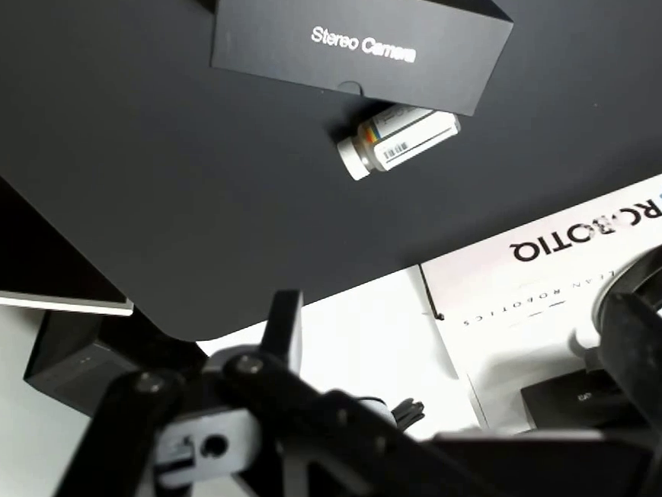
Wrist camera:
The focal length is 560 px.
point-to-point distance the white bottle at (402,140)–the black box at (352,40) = 141 millimeters
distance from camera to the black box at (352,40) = 380 millimeters
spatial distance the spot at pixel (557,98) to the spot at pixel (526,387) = 395 millimeters
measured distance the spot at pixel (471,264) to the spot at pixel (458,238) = 34 millimeters
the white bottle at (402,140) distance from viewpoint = 504 millimeters
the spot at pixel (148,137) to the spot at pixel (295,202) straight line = 158 millimeters
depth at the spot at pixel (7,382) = 1306 millimeters
